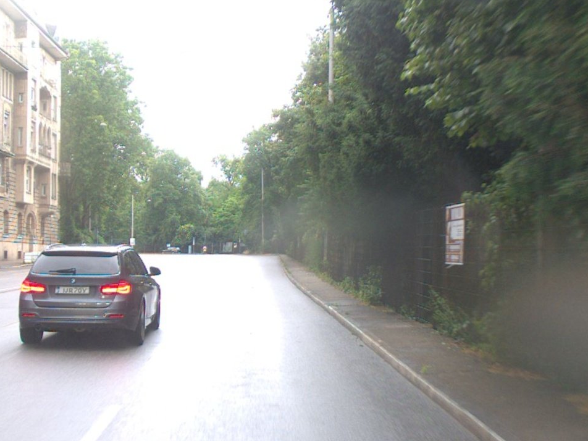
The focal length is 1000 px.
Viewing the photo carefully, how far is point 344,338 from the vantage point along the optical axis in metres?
16.2

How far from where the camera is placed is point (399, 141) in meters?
18.6

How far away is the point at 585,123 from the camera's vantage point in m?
6.19

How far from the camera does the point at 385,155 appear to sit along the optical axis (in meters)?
18.9

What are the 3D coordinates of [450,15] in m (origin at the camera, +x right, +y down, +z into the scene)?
(1.65, -2.07, 10.61)

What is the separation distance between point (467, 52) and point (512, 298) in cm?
376

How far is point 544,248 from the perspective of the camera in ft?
34.7

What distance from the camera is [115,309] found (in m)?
13.3

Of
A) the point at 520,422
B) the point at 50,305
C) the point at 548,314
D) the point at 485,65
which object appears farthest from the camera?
the point at 50,305

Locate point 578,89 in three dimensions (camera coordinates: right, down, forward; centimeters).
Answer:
(171, -75, 606)

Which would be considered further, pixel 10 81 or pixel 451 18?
pixel 10 81

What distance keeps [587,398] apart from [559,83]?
10.5 ft

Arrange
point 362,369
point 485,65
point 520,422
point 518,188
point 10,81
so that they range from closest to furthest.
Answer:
1. point 518,188
2. point 520,422
3. point 485,65
4. point 362,369
5. point 10,81

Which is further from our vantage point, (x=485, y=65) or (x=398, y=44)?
(x=398, y=44)

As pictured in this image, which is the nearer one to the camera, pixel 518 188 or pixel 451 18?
pixel 518 188

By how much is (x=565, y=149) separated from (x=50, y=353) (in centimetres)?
859

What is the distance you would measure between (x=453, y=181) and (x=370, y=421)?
967cm

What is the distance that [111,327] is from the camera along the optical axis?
524 inches

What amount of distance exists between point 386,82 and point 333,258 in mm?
21968

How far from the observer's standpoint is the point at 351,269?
3067cm

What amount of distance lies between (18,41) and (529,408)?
76179 millimetres

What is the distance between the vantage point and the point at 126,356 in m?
13.1

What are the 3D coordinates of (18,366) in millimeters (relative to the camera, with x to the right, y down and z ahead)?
(-3349, 1693, 12019)
